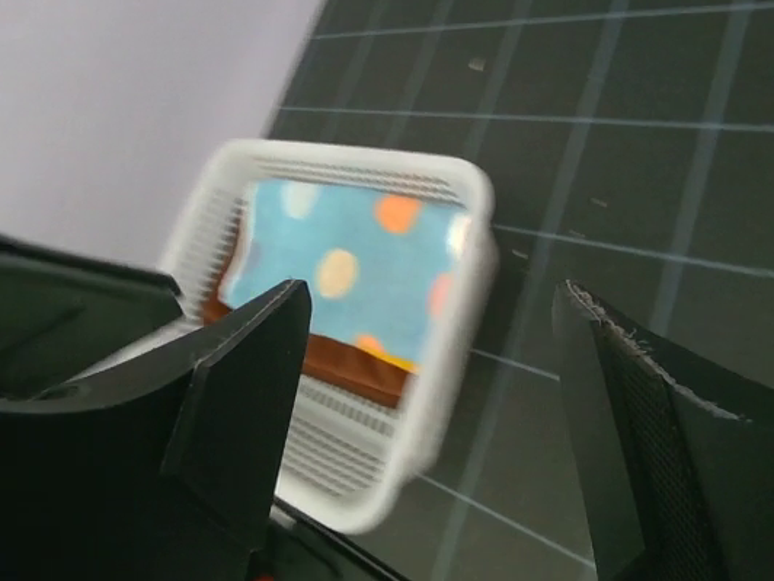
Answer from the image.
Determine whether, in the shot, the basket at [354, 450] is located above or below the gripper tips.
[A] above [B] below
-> B
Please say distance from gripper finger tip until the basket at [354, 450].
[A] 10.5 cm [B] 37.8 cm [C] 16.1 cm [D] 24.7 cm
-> B
